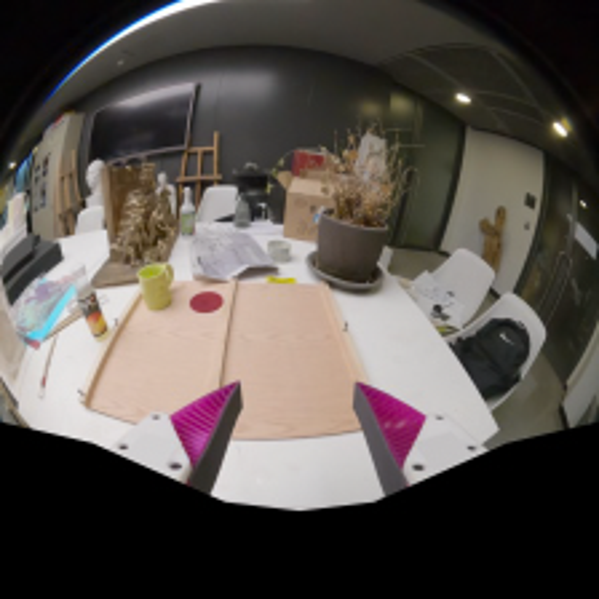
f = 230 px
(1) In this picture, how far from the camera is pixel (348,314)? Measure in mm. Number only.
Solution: 614
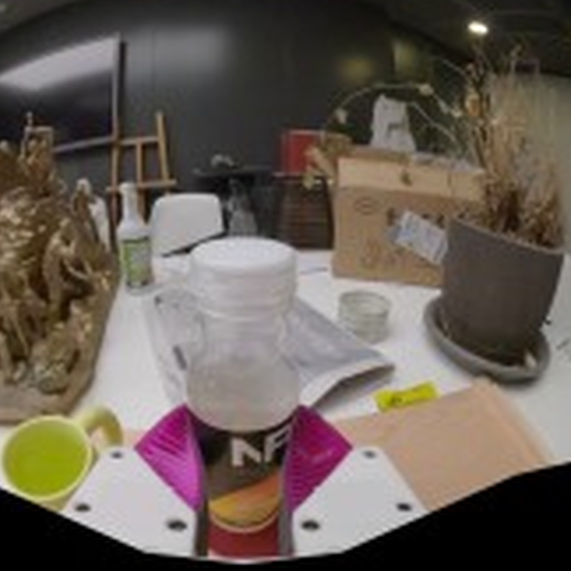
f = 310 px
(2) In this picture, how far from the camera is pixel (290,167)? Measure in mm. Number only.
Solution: 1809
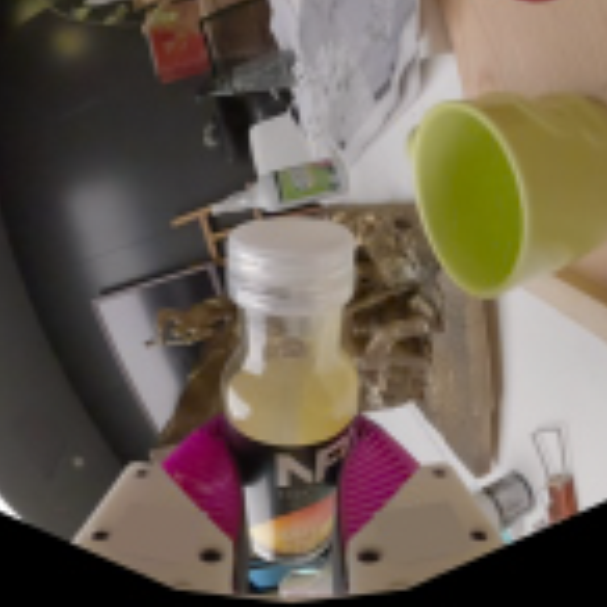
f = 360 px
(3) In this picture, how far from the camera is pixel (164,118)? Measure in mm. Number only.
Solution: 1905
